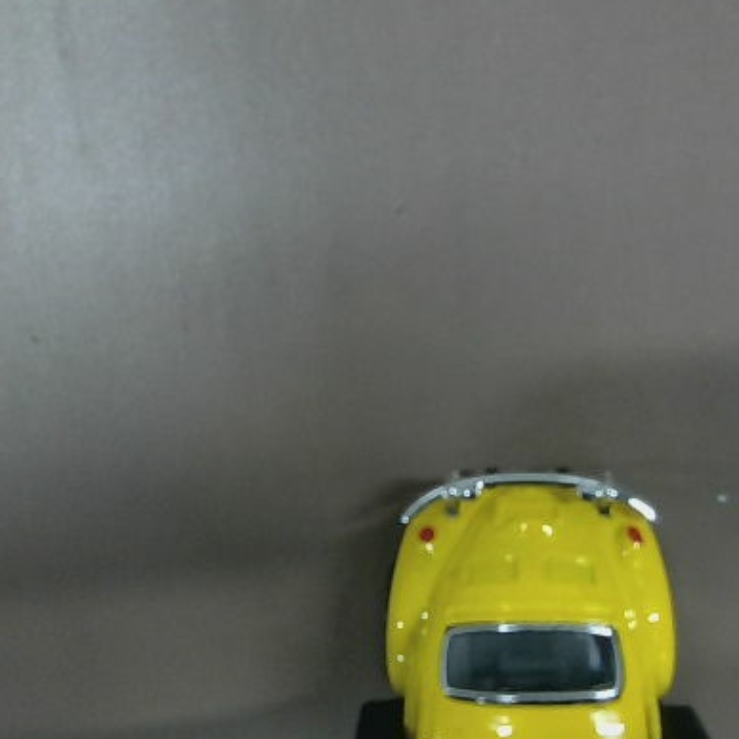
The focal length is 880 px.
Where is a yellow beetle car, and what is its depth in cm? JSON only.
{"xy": [529, 608], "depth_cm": 12.9}
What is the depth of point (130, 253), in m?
0.15
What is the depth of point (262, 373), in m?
0.15
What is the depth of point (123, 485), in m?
0.16
